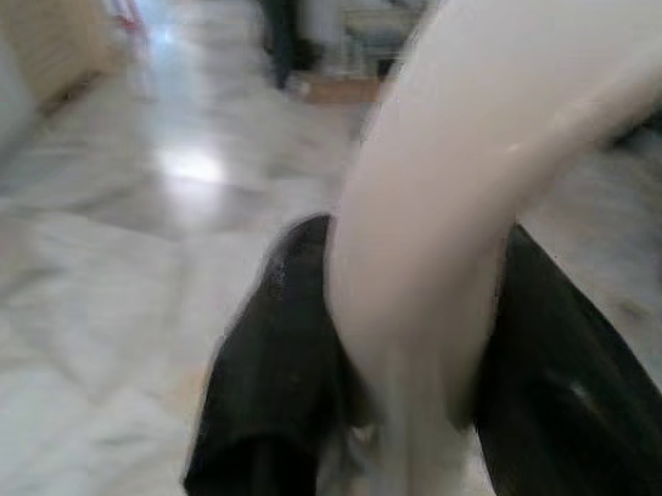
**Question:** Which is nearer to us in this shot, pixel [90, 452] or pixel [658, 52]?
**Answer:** Pixel [658, 52] is closer.

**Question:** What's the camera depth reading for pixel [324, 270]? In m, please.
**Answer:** It's 0.067 metres away.

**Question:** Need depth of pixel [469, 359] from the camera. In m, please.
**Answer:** That's 0.063 metres.

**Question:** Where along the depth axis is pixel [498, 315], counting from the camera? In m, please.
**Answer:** Roughly 0.064 metres from the viewpoint.

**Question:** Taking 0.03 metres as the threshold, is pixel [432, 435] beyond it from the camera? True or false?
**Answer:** true

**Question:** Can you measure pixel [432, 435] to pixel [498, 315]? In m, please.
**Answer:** About 0.022 metres.

